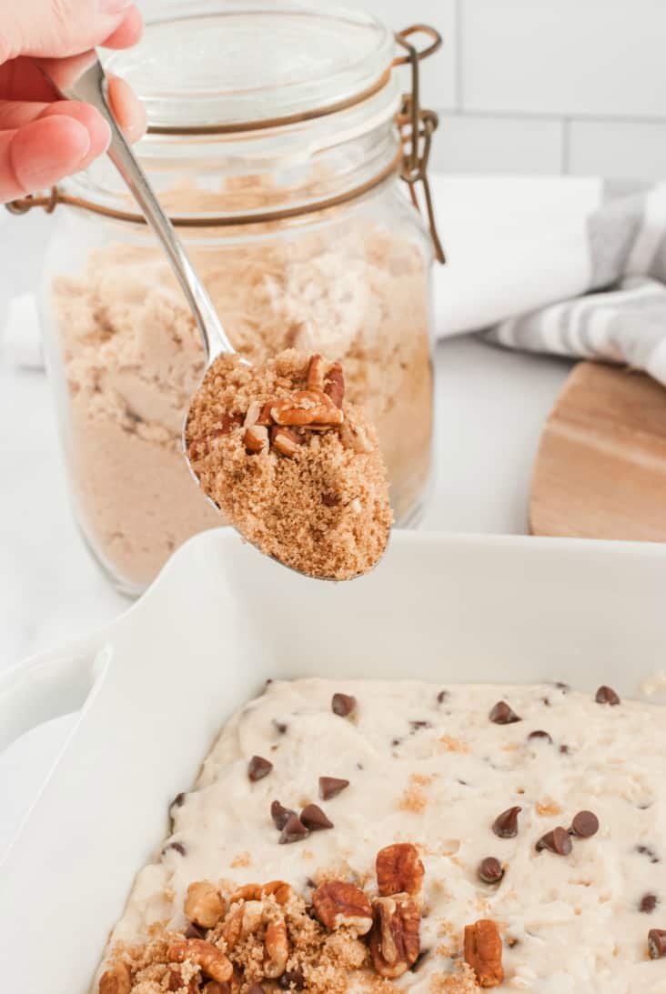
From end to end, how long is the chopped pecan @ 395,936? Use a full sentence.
The longest measurement of the chopped pecan @ 395,936 is around 1.9 centimeters.
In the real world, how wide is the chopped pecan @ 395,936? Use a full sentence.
In reality, the chopped pecan @ 395,936 is 1.1 centimeters wide.
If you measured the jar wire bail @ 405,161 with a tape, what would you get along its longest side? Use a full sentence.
The real-world length of the jar wire bail @ 405,161 comes to approximately 12.0 centimeters.
